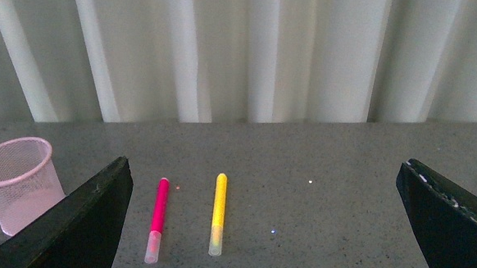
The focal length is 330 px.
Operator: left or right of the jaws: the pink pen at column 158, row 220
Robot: left
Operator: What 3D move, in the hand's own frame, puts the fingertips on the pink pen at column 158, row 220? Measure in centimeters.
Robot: 10.4 cm to the left, 28.2 cm down, 20.8 cm forward
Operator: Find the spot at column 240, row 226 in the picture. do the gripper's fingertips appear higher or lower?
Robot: higher
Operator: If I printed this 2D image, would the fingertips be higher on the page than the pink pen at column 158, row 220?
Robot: yes
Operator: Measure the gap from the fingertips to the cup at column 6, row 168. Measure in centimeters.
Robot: 43.1 cm
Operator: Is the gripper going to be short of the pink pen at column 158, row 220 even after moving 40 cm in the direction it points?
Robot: no
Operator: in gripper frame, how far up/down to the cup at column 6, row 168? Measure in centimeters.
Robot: 21.5 cm down
